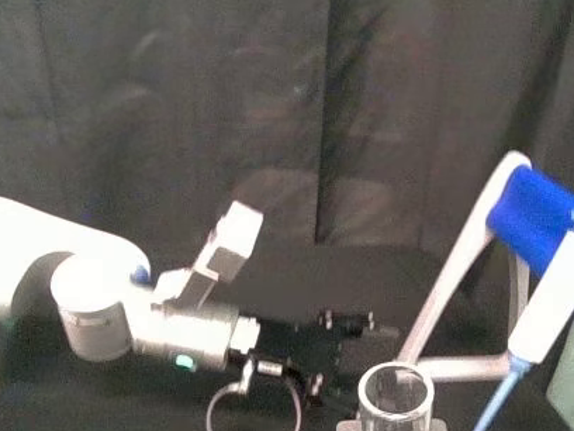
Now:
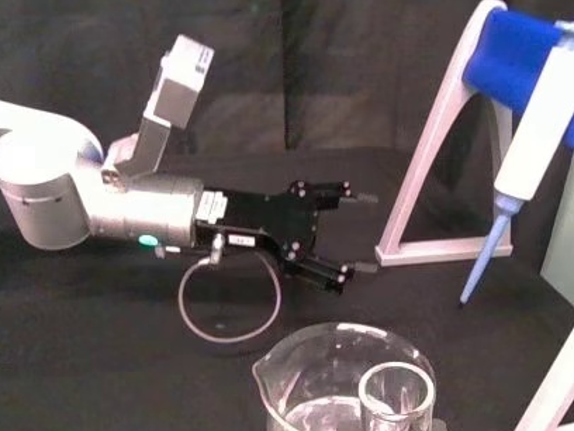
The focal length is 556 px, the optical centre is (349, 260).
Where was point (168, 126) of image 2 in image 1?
[215, 278]
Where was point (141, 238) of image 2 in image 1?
[178, 358]
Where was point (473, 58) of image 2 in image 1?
[497, 206]
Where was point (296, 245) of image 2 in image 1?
[319, 379]
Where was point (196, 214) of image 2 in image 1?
[230, 343]
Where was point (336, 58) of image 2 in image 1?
[371, 165]
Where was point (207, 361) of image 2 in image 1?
out of view
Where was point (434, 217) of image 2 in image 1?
[454, 331]
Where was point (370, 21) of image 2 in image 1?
[405, 135]
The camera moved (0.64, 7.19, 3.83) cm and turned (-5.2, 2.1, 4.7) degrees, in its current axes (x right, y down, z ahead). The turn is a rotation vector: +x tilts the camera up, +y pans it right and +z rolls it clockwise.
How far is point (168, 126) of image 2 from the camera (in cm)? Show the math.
In image 1: (215, 278)
Lens distortion: small
With the camera's turn undone = (215, 278) rotated by (5.2, -2.1, -4.7) degrees = (193, 239)
Shift in y = 239 - 126 = 113 px
Pixels from centre = 239 - 260 = -21 px
Depth = (focal length * move down - pixels from centre * move ahead) / shift = (556 * 7.19 - (-21) * 3.83) / 113 = (3997.64 - (-80.43)) / 113 = 4078.07 / 113 = 36.1 cm
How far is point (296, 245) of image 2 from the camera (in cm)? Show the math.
In image 1: (319, 379)
Lens distortion: small
With the camera's turn undone = (319, 379) rotated by (5.2, -2.1, -4.7) degrees = (307, 330)
Shift in y = 330 - 245 = 85 px
Pixels from centre = 330 - 260 = 70 px
Depth = (focal length * move down - pixels from centre * move ahead) / shift = (556 * 7.19 - 70 * 3.83) / 85 = (3997.64 - 268.1) / 85 = 3729.54 / 85 = 43.9 cm
